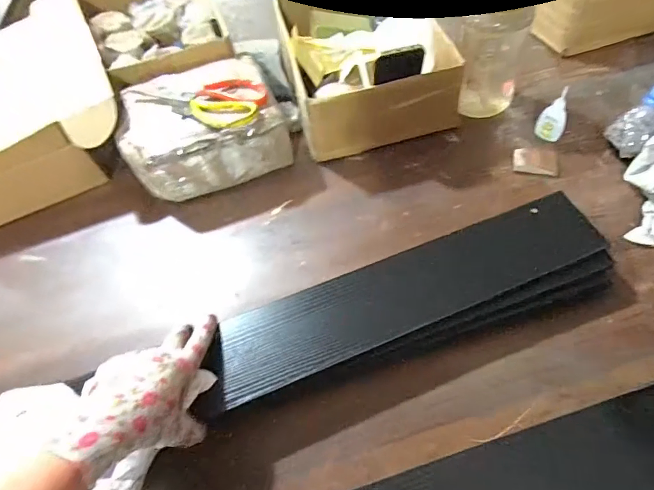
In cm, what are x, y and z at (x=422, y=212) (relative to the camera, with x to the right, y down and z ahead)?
(14.5, -4.8, 59.7)

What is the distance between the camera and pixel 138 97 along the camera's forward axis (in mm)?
628

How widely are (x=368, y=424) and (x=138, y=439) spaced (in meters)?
0.232

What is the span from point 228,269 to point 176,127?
0.709 feet

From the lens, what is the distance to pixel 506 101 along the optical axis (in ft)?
2.173

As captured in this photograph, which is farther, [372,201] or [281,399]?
[372,201]

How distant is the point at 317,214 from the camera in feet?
2.013

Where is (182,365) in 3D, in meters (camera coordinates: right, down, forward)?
(-0.134, 0.115, 0.397)

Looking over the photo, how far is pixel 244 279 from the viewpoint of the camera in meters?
0.567

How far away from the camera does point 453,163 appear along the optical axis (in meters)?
0.643

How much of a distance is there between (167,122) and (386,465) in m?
0.533

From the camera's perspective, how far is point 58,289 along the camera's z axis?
60.1cm

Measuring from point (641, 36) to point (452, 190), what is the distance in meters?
0.538

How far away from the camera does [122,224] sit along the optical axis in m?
0.642

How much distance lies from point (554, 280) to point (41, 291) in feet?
2.248

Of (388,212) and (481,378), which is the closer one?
(481,378)

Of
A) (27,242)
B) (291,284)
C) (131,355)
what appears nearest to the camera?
(131,355)

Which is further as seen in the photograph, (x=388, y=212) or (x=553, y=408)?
(x=388, y=212)

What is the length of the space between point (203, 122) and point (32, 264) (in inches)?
12.36

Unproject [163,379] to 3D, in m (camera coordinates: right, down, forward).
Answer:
(-0.145, 0.121, 0.379)

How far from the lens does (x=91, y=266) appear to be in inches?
23.88

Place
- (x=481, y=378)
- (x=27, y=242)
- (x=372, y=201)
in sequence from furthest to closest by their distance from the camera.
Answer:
(x=27, y=242)
(x=372, y=201)
(x=481, y=378)

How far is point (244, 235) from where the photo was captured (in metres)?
0.606
